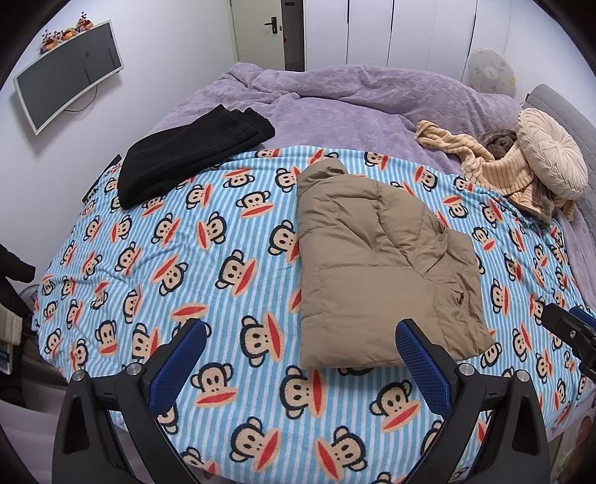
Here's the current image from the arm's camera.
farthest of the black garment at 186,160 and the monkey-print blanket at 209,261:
black garment
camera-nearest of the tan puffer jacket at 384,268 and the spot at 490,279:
tan puffer jacket at 384,268
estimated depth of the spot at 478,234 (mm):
447
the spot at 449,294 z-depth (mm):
256
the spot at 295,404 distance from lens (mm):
277
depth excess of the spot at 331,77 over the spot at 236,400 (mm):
466
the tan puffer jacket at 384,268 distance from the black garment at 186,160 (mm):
511
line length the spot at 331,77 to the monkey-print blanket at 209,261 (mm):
875
